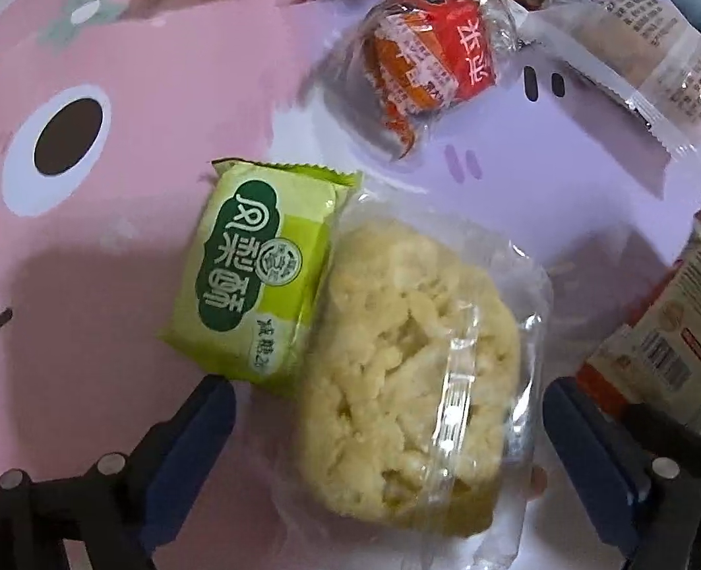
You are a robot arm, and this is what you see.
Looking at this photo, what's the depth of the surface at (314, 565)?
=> 10.5 cm.
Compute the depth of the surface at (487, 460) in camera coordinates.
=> 8.8 cm.
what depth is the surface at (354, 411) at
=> 9.2 cm.
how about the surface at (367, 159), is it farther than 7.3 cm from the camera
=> Yes.
